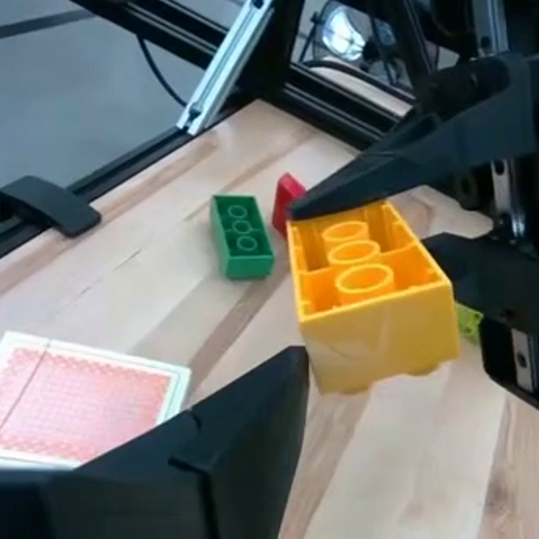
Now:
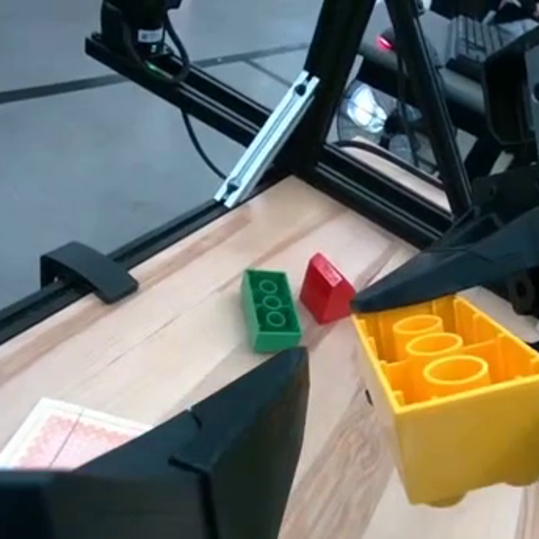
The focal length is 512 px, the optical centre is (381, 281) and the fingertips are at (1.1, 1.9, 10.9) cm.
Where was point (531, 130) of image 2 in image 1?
[473, 23]
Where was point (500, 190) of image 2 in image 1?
[440, 88]
